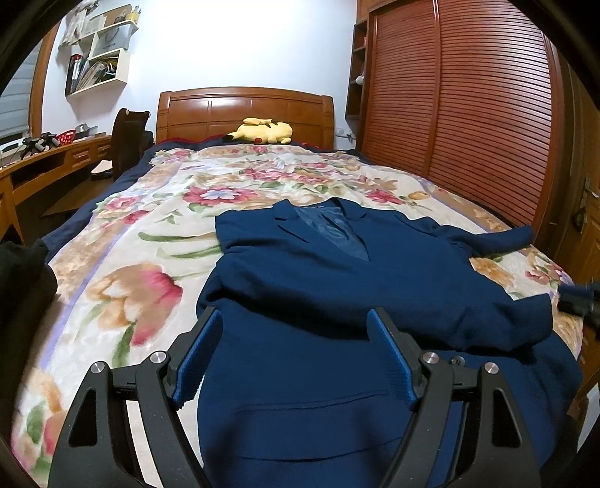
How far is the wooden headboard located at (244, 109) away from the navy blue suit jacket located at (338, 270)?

160.9cm

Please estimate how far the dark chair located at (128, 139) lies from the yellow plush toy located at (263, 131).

85.4cm

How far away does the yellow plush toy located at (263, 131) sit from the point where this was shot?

137.2cm

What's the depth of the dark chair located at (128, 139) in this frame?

85.7cm

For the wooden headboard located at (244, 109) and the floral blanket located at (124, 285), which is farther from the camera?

the wooden headboard

